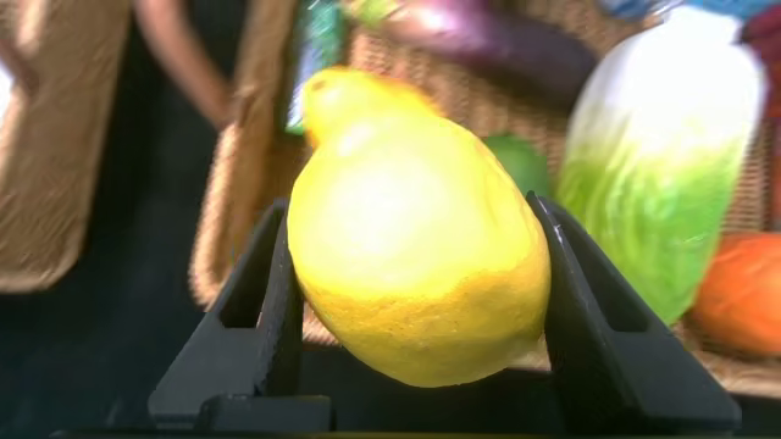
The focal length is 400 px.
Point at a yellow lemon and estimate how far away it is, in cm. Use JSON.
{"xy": [415, 244], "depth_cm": 8.5}
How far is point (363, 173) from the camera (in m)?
0.09
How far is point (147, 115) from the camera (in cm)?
23.7
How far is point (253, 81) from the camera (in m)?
0.18
